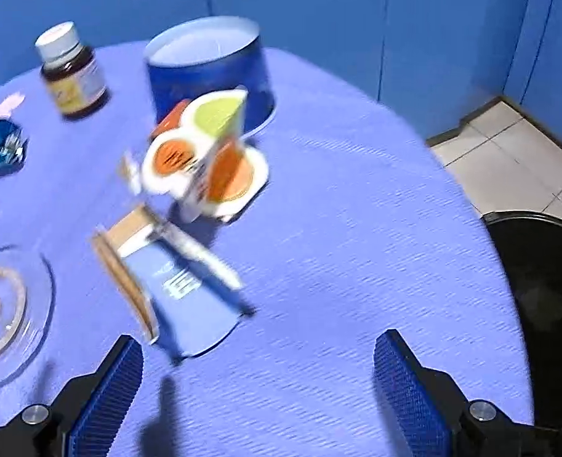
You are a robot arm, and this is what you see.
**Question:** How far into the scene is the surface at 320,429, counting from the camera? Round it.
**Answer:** About 12 centimetres

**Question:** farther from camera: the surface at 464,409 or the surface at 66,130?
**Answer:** The surface at 66,130

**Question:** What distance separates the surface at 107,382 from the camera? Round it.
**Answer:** About 8 centimetres

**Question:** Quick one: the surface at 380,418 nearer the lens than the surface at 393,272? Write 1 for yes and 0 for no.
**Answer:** 1

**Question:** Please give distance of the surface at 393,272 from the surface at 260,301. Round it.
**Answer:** About 6 centimetres

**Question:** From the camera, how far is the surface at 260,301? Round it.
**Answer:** About 15 centimetres

